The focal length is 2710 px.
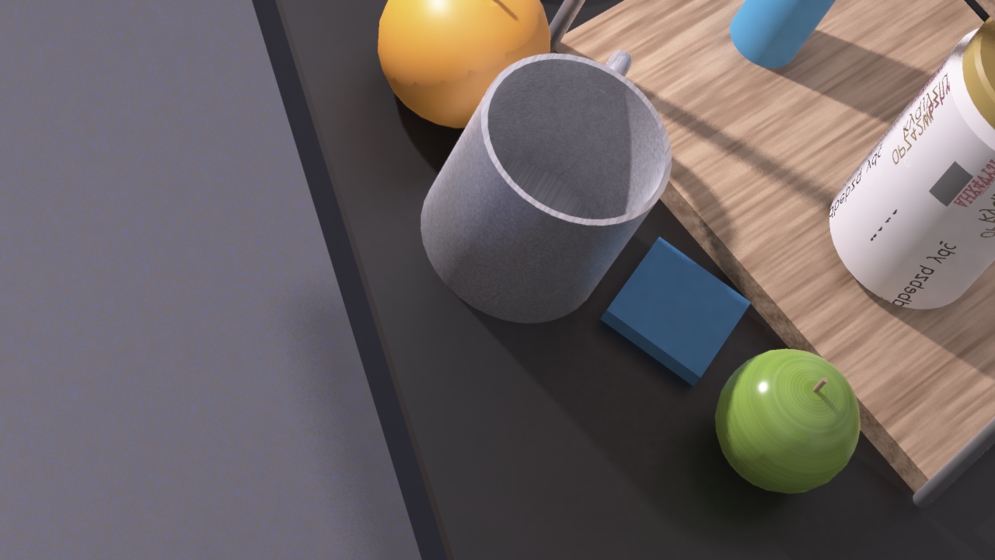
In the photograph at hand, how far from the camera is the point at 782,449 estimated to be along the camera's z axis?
1177 millimetres

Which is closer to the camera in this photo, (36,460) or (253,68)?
(36,460)

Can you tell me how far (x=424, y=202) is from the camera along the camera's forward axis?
1.235 m

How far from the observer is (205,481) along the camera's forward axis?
202.9 cm

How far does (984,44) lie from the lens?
3.848ft

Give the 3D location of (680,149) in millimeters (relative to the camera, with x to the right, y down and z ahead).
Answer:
(87, -62, 1285)

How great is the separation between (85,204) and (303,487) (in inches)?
11.23

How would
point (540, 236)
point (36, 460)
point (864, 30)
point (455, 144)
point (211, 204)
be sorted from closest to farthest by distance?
point (540, 236), point (455, 144), point (864, 30), point (36, 460), point (211, 204)

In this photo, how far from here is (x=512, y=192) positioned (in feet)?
3.775

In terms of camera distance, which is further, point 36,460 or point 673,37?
point 36,460

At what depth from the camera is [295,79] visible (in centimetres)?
125.7

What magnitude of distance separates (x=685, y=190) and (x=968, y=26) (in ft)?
0.691

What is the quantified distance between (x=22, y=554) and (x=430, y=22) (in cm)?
86.4

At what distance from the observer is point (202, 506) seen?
2.018 metres

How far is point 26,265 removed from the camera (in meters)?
2.072

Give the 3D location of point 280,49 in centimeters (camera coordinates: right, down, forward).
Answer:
(-10.2, -10.8, 127.1)

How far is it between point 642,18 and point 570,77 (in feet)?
0.408
